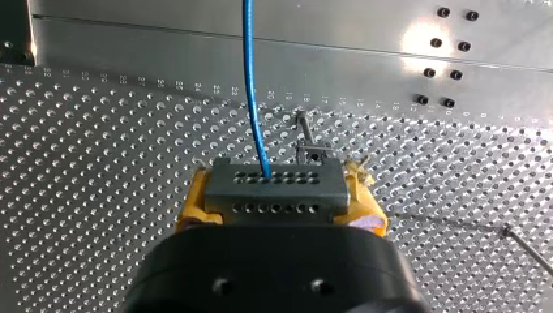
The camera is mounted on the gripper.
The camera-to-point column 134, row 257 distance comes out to 50.6 centimetres.
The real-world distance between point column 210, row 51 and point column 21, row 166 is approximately 26.2 centimetres.
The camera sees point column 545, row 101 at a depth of 43.7 centimetres.
